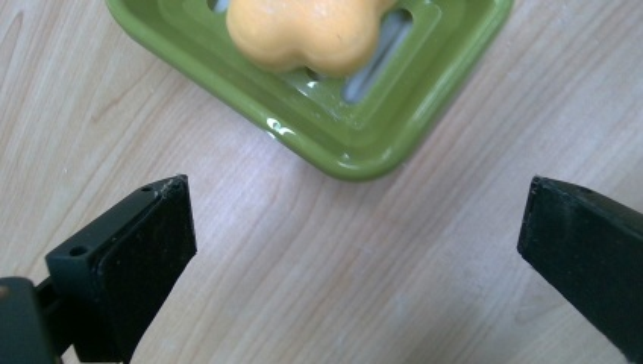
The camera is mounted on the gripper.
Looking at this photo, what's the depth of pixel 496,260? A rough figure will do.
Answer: ~6 in.
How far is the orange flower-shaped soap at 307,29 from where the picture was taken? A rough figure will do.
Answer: ~4 in.
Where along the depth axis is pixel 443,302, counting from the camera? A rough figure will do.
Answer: ~6 in.
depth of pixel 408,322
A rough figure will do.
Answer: ~6 in.
